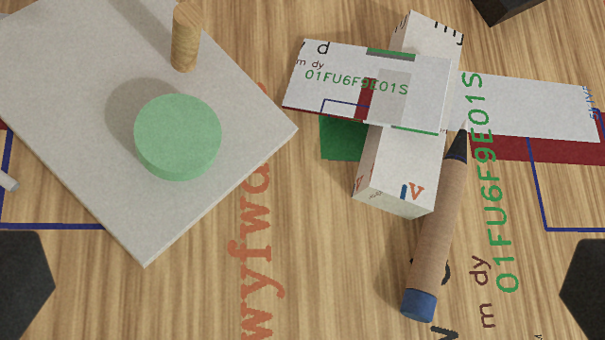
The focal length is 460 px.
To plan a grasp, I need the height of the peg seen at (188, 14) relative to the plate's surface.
4 cm
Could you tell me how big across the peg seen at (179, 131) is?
4 cm
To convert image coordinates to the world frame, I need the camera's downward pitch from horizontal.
65°
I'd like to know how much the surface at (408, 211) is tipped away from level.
90°
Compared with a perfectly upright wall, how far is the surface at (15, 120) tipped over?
89°
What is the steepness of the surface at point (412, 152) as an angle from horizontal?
0°
